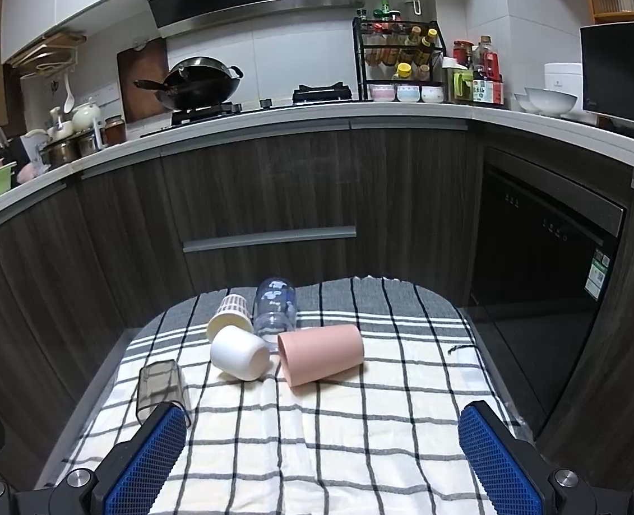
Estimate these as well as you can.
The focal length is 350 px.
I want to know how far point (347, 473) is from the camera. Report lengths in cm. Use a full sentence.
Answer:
From the lens, point (347, 473) is about 30.8 centimetres away.
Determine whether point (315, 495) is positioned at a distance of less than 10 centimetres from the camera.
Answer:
No
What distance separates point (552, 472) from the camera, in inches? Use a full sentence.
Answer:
The z-distance from the camera to point (552, 472) is 2.3 inches.
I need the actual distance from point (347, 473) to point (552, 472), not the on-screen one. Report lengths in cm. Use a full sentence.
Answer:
The distance from point (347, 473) to point (552, 472) is 30.5 centimetres.
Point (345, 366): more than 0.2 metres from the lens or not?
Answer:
Yes
